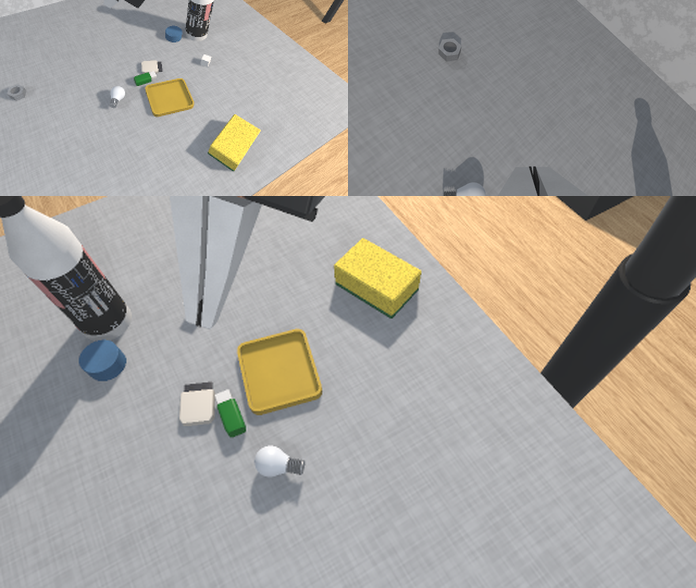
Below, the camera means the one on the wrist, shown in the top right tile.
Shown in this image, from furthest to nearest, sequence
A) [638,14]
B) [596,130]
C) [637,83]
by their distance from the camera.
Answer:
[638,14]
[637,83]
[596,130]

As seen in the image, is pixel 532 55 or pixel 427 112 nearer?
pixel 427 112

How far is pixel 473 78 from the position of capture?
1.387ft

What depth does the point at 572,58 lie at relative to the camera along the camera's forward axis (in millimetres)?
501

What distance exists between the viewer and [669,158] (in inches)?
18.18

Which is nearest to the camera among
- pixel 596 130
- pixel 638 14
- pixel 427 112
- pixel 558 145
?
pixel 427 112

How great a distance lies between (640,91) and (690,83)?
173 millimetres

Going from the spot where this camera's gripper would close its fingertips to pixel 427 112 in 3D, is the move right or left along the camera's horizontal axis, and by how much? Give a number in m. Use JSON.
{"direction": "left", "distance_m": 0.144}

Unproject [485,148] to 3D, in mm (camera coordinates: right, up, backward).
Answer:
(-53, -75, -378)

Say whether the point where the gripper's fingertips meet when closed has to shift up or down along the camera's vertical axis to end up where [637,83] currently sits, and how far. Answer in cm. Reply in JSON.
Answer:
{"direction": "up", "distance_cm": 6.7}

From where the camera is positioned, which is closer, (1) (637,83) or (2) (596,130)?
(2) (596,130)

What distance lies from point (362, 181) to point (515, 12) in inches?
15.11

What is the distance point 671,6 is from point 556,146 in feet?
1.273

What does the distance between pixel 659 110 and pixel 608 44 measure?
170 mm

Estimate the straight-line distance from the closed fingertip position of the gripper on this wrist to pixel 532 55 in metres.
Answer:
0.373

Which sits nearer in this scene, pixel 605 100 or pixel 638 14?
pixel 605 100

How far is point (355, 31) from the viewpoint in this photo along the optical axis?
15.80 inches

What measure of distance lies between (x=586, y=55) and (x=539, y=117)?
180 millimetres

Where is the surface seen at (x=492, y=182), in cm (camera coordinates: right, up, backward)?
(-4.2, -11.8, -36.1)

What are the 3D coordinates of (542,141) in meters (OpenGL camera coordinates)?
(0.033, -0.069, -0.408)

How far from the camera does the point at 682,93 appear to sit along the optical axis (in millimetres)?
623

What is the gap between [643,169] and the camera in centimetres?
43.8

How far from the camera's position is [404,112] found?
368 millimetres

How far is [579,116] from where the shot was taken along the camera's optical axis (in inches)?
17.63

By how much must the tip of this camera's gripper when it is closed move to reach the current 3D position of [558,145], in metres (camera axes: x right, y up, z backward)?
(0.054, -0.038, -0.291)

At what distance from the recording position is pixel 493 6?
50.3cm

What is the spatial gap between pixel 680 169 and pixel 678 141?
0.053 meters
